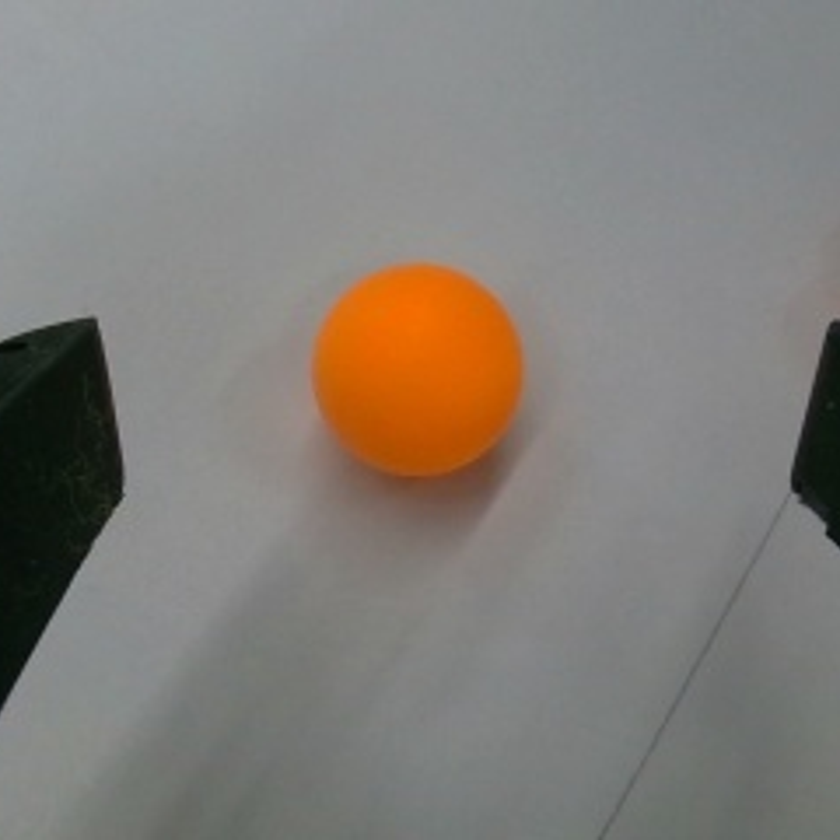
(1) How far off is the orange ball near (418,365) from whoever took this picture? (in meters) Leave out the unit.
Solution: 0.127
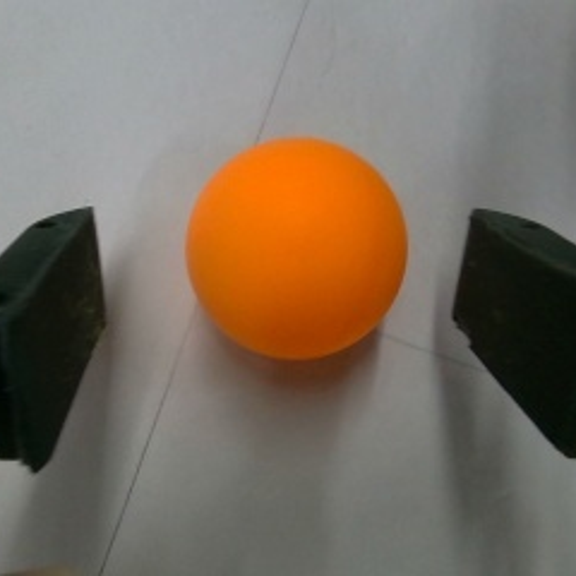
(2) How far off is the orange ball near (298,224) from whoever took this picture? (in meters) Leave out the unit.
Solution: 0.079
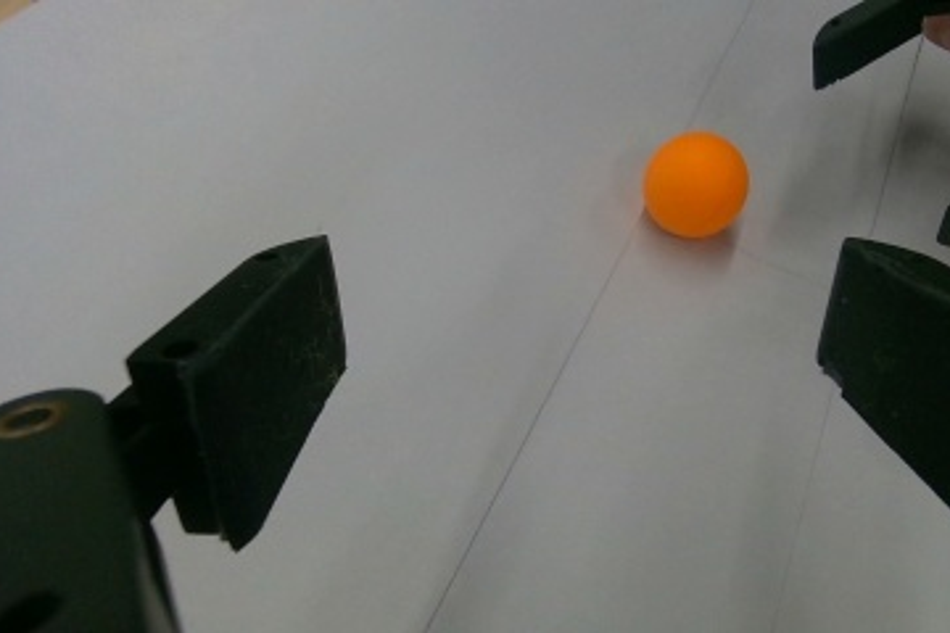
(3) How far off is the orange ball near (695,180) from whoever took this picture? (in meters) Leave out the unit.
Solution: 0.209
